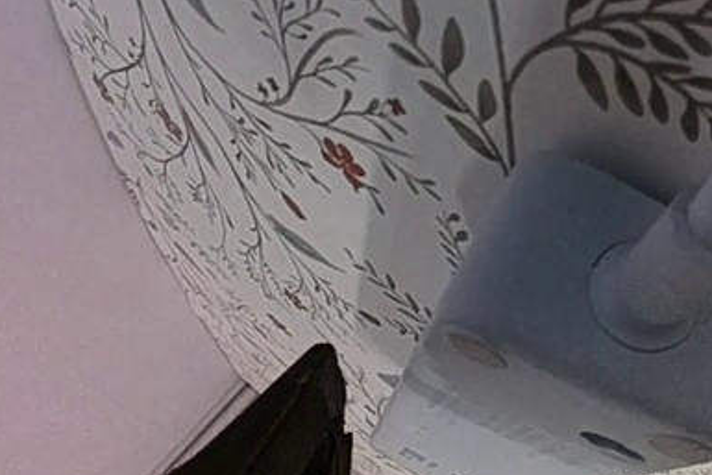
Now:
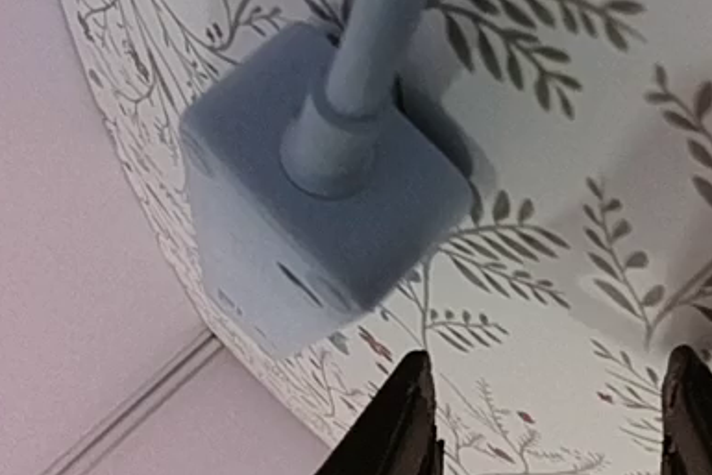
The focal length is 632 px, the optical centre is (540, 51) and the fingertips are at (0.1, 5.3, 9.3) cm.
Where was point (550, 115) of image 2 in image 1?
[697, 145]
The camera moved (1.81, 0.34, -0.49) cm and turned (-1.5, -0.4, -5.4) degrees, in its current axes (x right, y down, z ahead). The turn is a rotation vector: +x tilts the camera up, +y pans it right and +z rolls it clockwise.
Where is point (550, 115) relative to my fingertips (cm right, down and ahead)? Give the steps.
Match in image 1: (697, 145)
Lens distortion: small
Without the rotation = (697, 145) rotated by (1.5, 0.4, 5.4) degrees = (692, 143)
Disparity in x = 692 − 550 = 142 px
Pixels from centre = 692 − 540 = 152 px
Depth = (focal length × move right − pixels from centre × move ahead) / disparity = (632 × 1.81 − 152 × (-0.49)) / 142 = (1143.92 − (-74.48)) / 142 = 1218.4 / 142 = 8.6 cm
Right of the camera = (x − centre x) × depth / focal length = (550 − 540) × 8.6 / 632 = 0.1 cm
Down from the camera = (y − centre y) × depth / focal length = (115 − 51) × 8.6 / 632 = 0.9 cm
Offset = (right, down, depth) − fingertips = (0.1, 0.9, 8.6) − (0.1, 5.3, 9.3) = (0.0, -4.4, -0.7) cm
Would closing now pinch that exact spot? no
